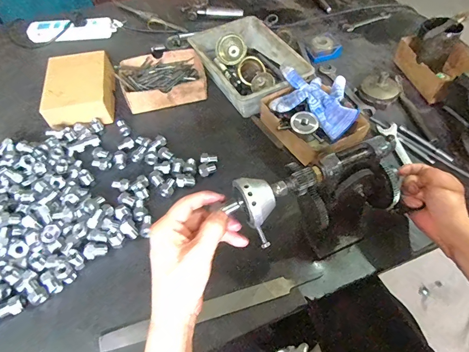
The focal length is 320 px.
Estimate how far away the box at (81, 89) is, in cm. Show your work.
Endpoints: (77, 53), (77, 122)
True size ~ 14.1 cm
Size in pixels = 122 - 53 = 69 px
Distance from the camera = focal length * true size / size in pixels = 320 * 14.1 / 69 = 65.4 cm
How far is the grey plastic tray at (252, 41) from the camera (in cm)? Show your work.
Endpoints: (199, 31), (256, 114)
True size ~ 21.5 cm
Size in pixels = sqrt((256 - 199)**2 + (114 - 31)**2) = 101 px
Distance from the camera = focal length * true size / size in pixels = 320 * 21.5 / 101 = 68.1 cm
